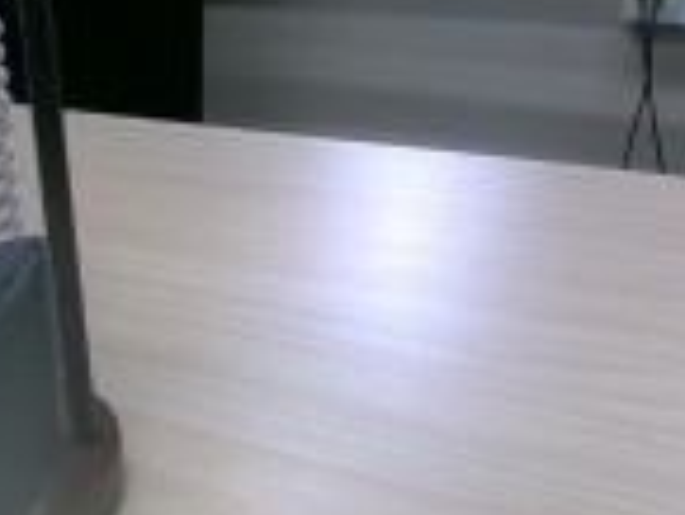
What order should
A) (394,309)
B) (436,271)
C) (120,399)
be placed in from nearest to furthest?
1. (120,399)
2. (394,309)
3. (436,271)

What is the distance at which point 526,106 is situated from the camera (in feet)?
5.329

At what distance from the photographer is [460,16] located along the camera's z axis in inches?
63.91

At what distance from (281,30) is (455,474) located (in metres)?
1.588

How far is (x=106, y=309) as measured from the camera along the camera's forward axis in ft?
1.151

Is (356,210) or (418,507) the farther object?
(356,210)

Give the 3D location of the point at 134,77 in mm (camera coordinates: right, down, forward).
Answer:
(-293, -255, 1454)

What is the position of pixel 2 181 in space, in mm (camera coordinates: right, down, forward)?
(-70, -16, 213)

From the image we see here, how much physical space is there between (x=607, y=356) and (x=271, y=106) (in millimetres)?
1557

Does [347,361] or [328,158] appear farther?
[328,158]

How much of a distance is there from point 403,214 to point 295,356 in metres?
0.145

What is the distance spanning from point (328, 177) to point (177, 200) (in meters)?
0.079

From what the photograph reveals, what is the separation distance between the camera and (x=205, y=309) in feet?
1.147

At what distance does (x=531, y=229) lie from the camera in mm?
424

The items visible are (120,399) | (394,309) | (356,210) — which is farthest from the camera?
(356,210)

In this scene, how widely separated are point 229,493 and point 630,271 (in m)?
0.196

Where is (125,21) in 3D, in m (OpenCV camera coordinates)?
(-0.302, -0.330, 1.432)

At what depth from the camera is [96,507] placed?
0.229 m

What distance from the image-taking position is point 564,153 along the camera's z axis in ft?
5.330

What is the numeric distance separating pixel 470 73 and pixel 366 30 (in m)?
0.192

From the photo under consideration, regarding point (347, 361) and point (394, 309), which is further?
point (394, 309)

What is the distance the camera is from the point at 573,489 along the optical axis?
242 millimetres

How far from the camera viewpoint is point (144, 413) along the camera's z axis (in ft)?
0.924
